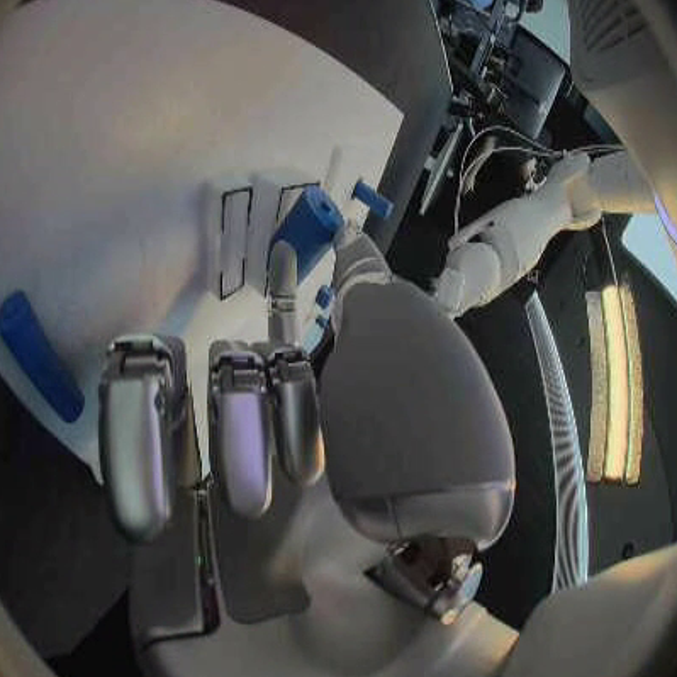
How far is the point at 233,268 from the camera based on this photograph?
12.1cm

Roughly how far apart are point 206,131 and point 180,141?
13mm

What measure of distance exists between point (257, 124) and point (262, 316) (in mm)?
137

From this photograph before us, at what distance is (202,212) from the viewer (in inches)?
3.68

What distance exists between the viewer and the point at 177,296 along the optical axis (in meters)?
0.105

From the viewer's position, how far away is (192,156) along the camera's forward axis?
7.3 cm

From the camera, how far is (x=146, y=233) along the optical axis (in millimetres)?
72

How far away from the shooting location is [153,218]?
0.071 m

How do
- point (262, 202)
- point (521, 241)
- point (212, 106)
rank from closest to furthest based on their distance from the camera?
point (212, 106)
point (262, 202)
point (521, 241)

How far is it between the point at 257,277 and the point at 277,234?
3.0cm

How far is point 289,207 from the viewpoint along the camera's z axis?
12.5 centimetres

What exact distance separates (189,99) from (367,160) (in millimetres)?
207

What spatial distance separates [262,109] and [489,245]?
15.80 inches

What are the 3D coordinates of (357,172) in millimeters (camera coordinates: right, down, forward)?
(21, -139, 214)

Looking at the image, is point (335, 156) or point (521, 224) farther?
point (521, 224)

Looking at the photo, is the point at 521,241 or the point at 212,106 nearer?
the point at 212,106

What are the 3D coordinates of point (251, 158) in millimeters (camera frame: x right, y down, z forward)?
(-46, -77, 102)

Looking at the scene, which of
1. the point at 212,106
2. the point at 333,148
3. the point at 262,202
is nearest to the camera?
the point at 212,106

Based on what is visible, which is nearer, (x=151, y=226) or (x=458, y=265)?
(x=151, y=226)

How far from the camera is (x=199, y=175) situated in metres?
0.081

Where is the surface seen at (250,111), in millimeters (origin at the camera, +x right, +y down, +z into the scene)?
(-42, -88, 83)

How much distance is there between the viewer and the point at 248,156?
0.099 meters
